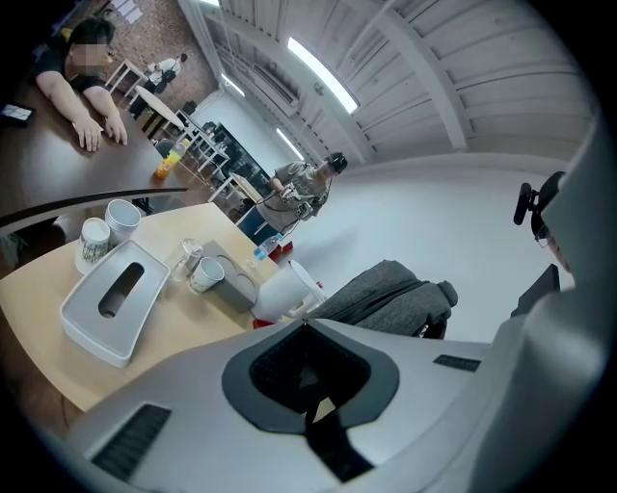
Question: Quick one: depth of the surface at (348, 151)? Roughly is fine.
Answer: About 295 centimeters.

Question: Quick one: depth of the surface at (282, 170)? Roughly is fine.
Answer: About 113 centimeters.

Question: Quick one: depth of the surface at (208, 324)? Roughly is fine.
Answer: About 30 centimeters.

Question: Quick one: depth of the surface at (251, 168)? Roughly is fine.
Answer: About 406 centimeters.

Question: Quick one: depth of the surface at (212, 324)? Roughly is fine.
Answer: About 31 centimeters.

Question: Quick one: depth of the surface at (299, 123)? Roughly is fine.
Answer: About 327 centimeters.

